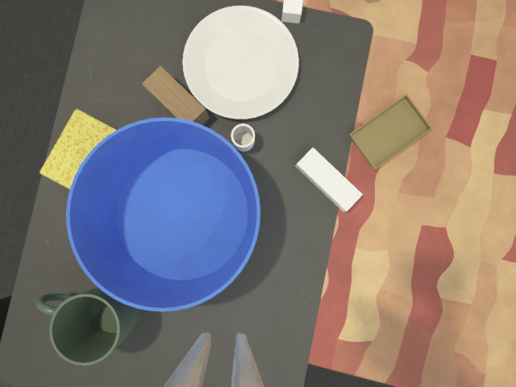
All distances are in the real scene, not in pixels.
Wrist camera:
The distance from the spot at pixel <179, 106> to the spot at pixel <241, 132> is 9.6 centimeters.
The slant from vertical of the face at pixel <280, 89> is 64°.
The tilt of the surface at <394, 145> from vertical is 90°.
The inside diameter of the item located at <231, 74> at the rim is 16.3 centimeters.
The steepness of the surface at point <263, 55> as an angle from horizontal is 0°.
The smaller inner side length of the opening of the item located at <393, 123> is 6.0 centimeters.
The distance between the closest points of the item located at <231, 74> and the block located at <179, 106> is 0.4 centimeters.
